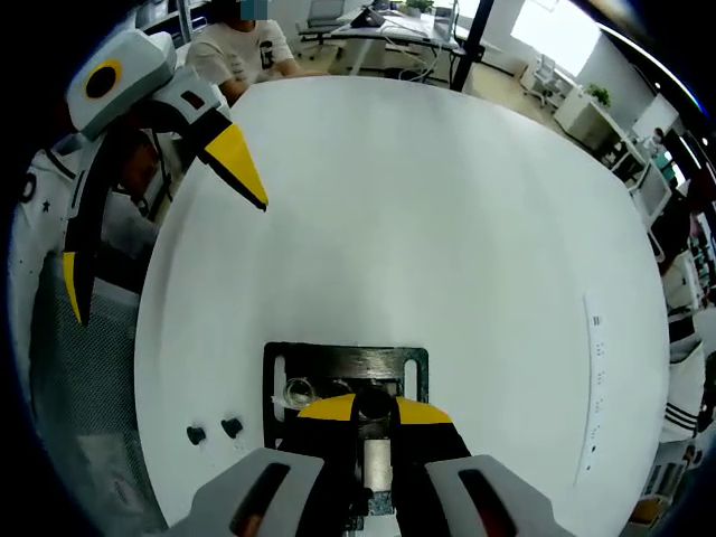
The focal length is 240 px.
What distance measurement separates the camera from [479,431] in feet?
0.58

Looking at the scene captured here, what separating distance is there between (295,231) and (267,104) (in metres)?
0.29

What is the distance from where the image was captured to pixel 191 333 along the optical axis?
184 mm

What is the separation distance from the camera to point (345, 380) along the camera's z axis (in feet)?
0.47

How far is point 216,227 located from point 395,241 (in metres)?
0.20

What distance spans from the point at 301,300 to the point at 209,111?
0.547 feet

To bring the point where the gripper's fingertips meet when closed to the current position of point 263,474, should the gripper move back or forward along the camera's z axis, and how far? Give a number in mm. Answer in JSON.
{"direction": "back", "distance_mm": 82}

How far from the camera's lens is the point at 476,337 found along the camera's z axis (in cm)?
20.7

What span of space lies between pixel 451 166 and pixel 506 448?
1.133ft

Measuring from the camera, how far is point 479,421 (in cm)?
18.1

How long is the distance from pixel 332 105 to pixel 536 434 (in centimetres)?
53.8

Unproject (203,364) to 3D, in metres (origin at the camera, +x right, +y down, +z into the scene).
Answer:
(-0.157, 0.077, 0.177)

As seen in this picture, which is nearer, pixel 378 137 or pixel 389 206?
pixel 389 206

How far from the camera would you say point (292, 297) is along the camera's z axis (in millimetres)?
205

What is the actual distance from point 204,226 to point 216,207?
27 millimetres

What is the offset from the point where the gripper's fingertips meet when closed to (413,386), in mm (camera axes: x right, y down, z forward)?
(35, 27, 62)

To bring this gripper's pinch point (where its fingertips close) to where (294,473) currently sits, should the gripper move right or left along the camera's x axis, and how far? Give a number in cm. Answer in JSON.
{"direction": "left", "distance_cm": 2.3}

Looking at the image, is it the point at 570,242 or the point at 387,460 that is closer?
the point at 387,460

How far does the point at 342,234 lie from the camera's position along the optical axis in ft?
0.75

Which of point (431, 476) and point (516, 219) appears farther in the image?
point (516, 219)

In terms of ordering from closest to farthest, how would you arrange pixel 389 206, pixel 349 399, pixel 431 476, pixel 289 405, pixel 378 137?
pixel 431 476, pixel 349 399, pixel 289 405, pixel 389 206, pixel 378 137

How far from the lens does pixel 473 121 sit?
33.0cm

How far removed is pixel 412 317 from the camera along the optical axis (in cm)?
20.9

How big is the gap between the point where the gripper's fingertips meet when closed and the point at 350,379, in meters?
0.03

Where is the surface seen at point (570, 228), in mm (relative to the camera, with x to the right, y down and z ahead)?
(324, -88, 272)

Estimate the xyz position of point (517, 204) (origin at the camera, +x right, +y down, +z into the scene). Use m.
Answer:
(0.206, -0.109, 0.269)

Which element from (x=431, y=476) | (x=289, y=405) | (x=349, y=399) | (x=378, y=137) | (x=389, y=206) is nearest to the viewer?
(x=431, y=476)
